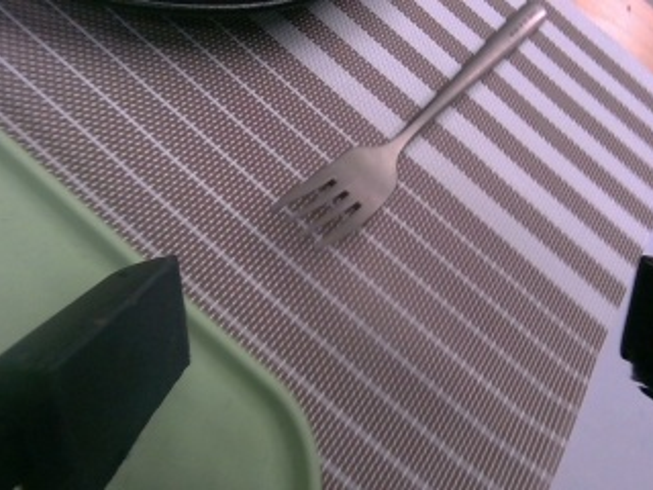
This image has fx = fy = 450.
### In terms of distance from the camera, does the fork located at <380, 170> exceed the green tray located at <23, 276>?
yes

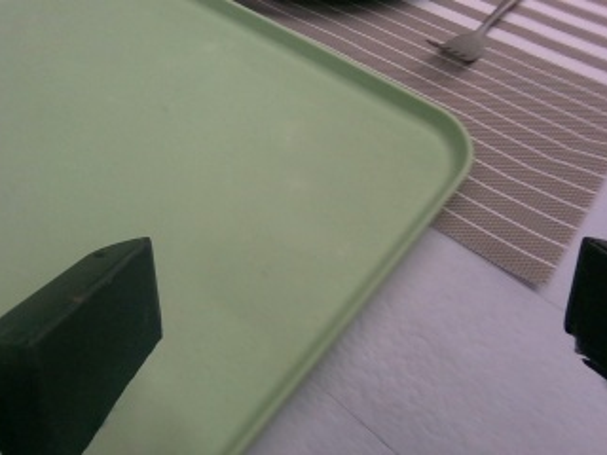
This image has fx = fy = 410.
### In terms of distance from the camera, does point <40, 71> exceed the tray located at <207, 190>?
yes

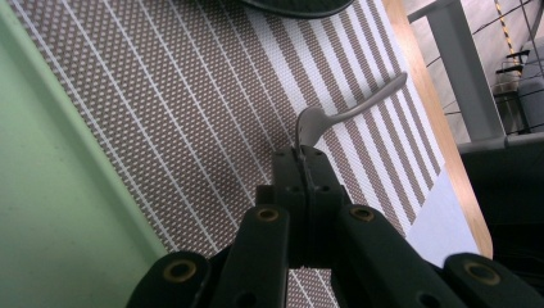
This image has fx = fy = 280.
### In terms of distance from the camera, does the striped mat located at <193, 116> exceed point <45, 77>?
yes

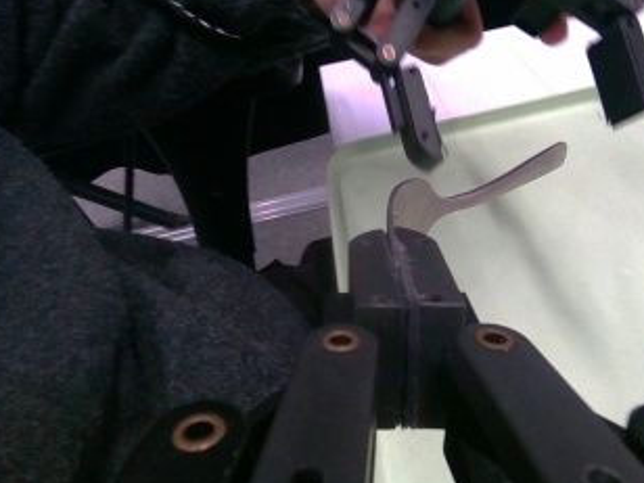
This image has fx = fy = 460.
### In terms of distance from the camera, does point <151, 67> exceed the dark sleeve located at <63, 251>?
yes

